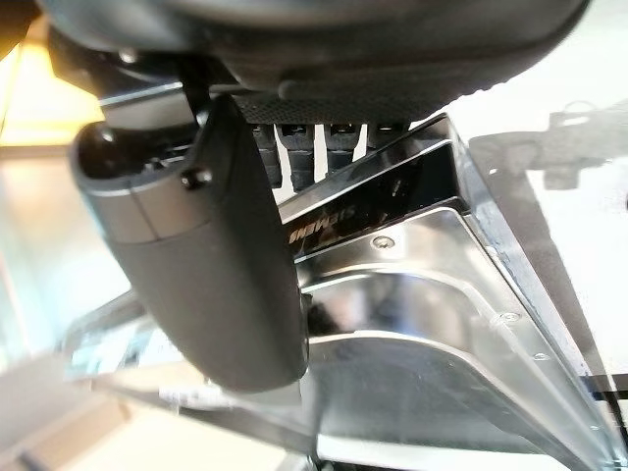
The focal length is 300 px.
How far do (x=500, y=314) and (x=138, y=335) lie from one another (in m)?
0.226

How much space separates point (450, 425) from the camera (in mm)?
163

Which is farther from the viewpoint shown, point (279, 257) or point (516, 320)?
point (516, 320)

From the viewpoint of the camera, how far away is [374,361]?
4.39 inches

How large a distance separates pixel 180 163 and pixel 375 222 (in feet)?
0.204

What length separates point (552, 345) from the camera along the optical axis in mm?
116

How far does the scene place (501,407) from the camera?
0.125 m

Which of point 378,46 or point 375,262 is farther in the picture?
point 375,262

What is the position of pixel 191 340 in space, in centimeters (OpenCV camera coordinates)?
(-2.9, 2.2, 7.0)

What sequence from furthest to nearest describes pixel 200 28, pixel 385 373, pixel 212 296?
pixel 385 373
pixel 212 296
pixel 200 28

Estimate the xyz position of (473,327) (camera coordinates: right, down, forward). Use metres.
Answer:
(0.055, 0.028, 0.102)

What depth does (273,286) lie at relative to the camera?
0.066 m

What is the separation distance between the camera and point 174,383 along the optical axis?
21.2 centimetres

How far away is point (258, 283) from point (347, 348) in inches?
2.33

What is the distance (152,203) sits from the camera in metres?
0.048

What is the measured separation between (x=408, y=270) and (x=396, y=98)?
0.179 feet

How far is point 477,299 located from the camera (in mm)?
100

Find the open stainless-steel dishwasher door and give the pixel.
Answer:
[412, 293]
